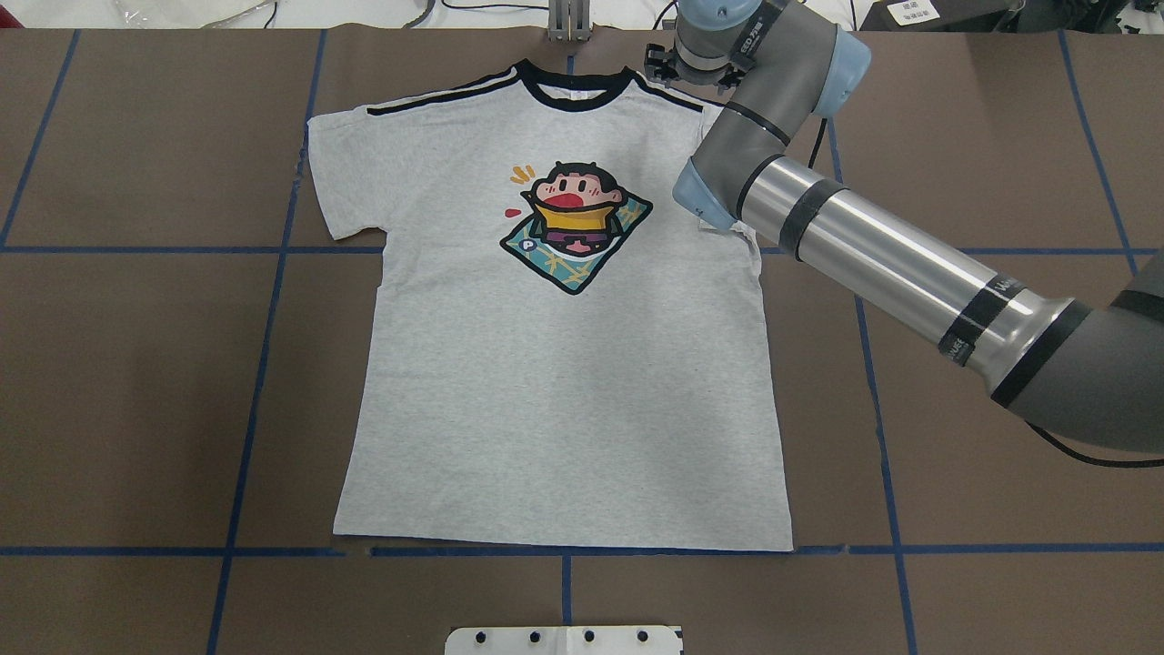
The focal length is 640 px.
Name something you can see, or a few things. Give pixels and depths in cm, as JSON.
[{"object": "aluminium frame post", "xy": [568, 20], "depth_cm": 99.2}]
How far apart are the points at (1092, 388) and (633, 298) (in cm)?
52.5
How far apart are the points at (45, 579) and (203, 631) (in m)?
0.200
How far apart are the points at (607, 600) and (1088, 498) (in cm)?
61.2
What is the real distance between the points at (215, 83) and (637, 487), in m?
0.887
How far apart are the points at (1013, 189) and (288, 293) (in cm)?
105.3
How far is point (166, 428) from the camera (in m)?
0.800
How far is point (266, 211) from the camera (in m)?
0.919
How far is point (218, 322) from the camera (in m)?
0.854
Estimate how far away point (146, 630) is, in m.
0.717
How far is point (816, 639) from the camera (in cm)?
72.8
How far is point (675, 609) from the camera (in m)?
0.736
